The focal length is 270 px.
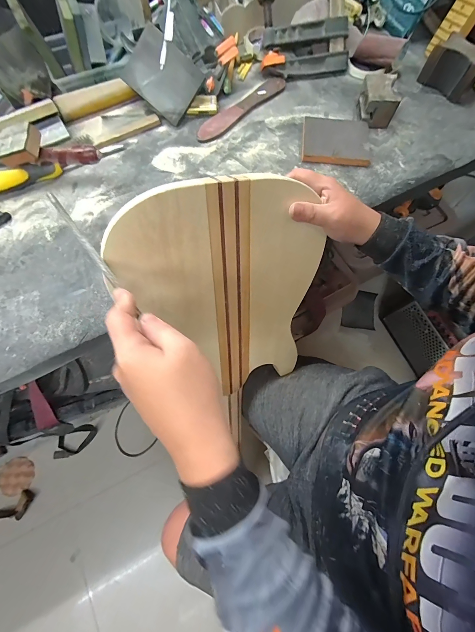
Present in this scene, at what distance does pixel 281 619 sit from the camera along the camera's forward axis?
20.8 cm

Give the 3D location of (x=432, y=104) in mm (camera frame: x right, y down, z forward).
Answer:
(396, -430, 544)

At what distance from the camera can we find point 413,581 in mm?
205

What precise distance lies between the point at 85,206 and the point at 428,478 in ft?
1.931

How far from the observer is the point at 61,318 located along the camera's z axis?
1.303 feet

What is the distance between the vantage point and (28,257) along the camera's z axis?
0.428 m

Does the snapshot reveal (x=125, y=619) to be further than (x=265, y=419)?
Yes

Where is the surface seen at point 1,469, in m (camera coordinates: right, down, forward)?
(-0.871, 0.568, 0.990)

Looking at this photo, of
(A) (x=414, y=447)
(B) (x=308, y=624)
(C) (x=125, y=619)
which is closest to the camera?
(B) (x=308, y=624)

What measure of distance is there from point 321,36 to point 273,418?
769mm

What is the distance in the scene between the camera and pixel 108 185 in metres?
0.472

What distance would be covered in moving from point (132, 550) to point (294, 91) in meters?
1.491

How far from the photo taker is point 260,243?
1.253 feet

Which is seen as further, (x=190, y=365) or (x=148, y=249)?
(x=148, y=249)

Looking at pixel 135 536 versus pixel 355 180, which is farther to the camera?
pixel 135 536

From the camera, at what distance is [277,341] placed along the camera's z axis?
0.514 meters

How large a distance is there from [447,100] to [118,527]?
5.205 ft

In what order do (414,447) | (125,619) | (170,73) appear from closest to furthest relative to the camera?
(414,447) → (170,73) → (125,619)

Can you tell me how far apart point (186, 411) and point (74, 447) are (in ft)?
3.566

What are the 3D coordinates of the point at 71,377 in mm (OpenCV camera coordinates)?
(-444, 165, 721)

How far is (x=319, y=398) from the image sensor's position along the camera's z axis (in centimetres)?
52.0

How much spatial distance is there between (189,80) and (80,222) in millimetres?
320

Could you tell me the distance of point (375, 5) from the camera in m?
0.581
